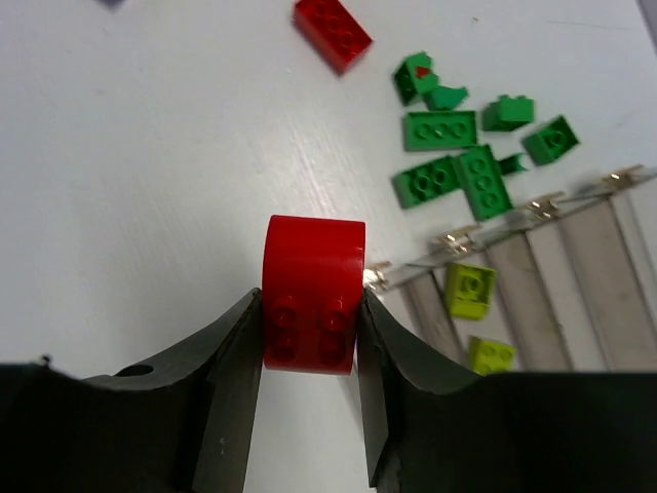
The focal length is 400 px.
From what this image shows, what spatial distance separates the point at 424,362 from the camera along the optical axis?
3.22 inches

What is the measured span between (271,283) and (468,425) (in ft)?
0.320

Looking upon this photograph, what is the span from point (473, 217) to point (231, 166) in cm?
21.7

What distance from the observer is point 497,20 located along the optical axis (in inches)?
14.47

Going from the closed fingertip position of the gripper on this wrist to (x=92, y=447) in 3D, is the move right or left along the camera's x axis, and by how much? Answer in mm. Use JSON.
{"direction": "left", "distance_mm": 20}

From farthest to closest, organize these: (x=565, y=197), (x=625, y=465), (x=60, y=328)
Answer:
(x=565, y=197), (x=60, y=328), (x=625, y=465)

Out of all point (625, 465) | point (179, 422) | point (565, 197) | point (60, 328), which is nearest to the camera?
point (625, 465)

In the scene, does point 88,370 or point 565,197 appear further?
point 565,197

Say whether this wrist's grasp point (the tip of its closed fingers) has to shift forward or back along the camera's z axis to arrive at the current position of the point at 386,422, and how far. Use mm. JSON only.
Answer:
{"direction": "back", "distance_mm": 79}

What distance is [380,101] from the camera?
35.1 centimetres

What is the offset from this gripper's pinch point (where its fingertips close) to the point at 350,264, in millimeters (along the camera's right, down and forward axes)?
(13, -13, -18)

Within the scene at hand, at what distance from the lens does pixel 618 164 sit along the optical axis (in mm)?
385

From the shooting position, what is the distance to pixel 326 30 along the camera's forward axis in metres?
0.324

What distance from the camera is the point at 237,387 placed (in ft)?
0.322

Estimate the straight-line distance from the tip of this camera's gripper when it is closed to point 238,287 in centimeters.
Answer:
19.6

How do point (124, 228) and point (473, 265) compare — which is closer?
point (124, 228)

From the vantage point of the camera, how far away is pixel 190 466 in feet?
0.229

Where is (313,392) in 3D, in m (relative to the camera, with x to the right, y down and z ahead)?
(-0.013, 0.119, 0.341)

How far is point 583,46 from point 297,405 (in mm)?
426

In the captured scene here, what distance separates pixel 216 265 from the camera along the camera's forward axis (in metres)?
0.330

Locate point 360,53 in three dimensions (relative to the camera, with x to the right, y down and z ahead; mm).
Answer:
(26, -163, 329)

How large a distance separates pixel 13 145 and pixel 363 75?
0.287m

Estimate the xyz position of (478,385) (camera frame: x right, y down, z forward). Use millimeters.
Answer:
(14, 13, 38)

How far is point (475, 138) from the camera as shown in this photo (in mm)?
353

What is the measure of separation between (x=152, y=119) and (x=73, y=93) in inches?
2.47

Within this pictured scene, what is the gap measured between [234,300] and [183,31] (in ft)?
0.739

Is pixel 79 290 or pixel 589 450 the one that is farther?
pixel 79 290
